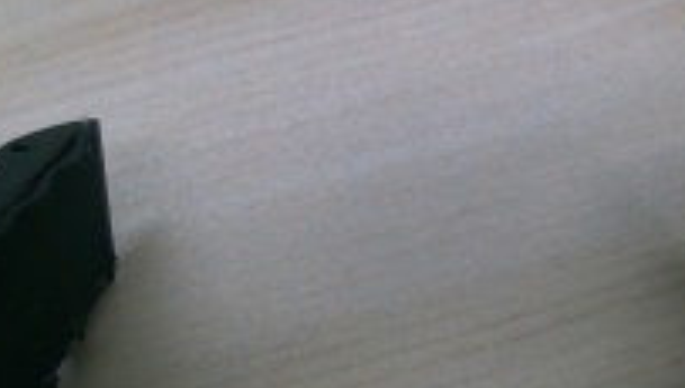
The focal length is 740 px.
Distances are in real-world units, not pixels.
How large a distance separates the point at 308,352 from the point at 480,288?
0.025m

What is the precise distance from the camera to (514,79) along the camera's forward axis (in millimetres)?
115

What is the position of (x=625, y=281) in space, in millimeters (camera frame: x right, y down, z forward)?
(39, 12, 103)

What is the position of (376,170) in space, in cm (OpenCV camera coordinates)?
(0.5, -0.4, 11.0)

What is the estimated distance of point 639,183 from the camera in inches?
4.27

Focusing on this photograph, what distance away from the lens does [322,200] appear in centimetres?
10.8

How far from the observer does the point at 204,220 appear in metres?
0.107

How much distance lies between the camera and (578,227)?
0.106m

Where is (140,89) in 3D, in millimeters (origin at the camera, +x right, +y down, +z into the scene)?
(-32, -17, 115)

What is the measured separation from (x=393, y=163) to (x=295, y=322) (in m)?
0.027

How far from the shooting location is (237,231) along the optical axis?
4.19 inches

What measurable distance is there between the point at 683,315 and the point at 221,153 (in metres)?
0.069

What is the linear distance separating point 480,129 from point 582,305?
1.16 inches

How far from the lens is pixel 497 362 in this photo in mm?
99

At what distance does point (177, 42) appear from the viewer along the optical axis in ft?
0.390

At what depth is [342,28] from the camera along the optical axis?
119 millimetres
